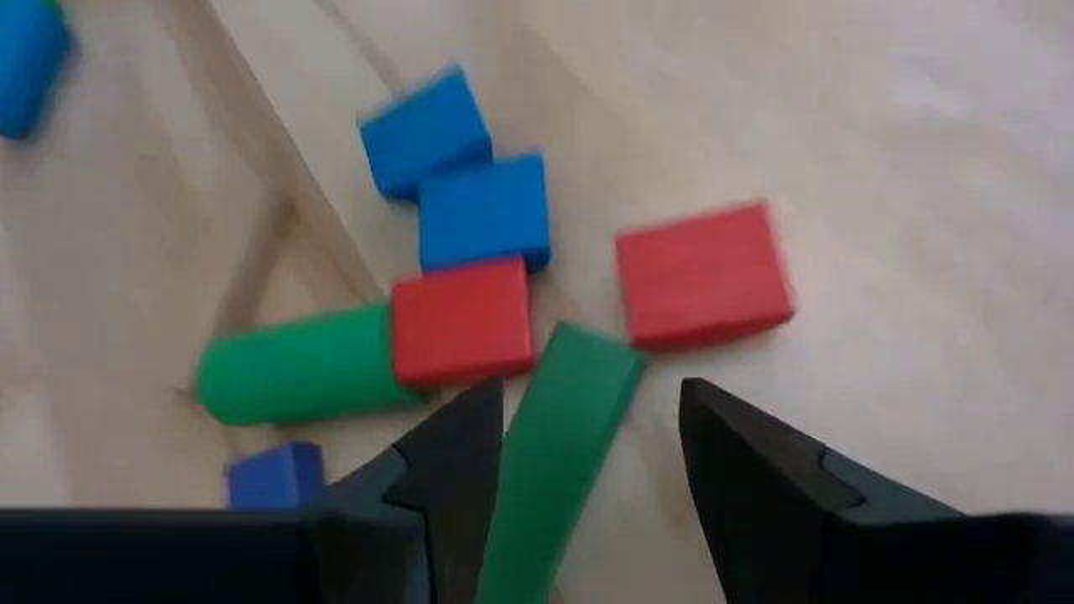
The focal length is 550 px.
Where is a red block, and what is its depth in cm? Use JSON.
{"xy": [707, 292], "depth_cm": 12.7}
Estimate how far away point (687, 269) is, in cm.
13.0
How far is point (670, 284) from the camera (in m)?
0.131
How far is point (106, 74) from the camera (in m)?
0.259
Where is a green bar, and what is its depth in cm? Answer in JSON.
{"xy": [304, 369], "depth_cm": 15.0}
